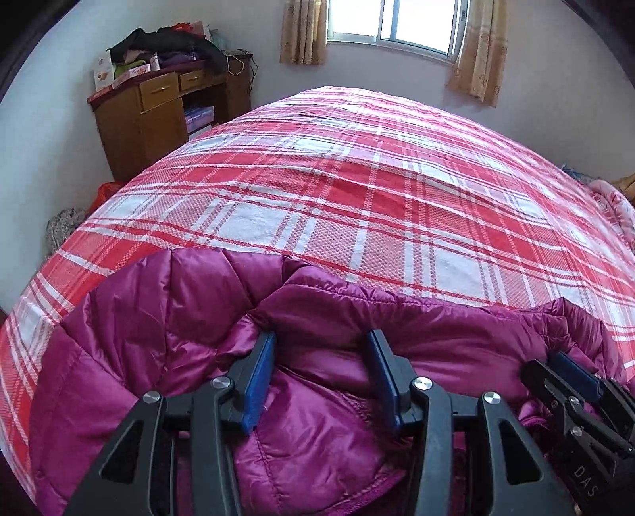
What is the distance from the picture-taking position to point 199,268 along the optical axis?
0.343 feet

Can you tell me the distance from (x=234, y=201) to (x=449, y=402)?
0.201 meters

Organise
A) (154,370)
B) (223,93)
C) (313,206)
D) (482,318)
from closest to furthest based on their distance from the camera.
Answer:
(154,370)
(482,318)
(313,206)
(223,93)

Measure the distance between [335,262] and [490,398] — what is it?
0.121 metres

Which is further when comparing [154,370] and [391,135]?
[391,135]

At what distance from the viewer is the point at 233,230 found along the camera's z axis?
0.557 ft

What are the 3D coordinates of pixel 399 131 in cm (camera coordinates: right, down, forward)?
(15.0, -26.4, 38.9)

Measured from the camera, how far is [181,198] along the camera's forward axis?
0.194 metres

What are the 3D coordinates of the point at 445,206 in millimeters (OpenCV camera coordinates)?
(128, -66, 218)

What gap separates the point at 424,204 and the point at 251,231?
163mm

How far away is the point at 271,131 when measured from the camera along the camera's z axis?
0.320 meters

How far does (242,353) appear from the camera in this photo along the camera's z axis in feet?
0.309

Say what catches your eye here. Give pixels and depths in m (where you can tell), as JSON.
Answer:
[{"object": "cluttered wooden desk", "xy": [155, 115], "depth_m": 0.837}, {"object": "bed", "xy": [357, 222], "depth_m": 0.188}, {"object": "purple puffer jacket", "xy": [317, 436], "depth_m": 0.081}, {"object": "curtained window", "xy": [391, 22]}]

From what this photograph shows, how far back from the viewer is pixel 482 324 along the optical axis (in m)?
0.106

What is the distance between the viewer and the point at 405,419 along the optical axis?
0.206 ft

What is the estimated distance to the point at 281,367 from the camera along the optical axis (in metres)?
0.108

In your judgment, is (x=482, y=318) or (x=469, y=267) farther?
(x=469, y=267)

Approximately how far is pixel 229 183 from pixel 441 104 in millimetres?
1839
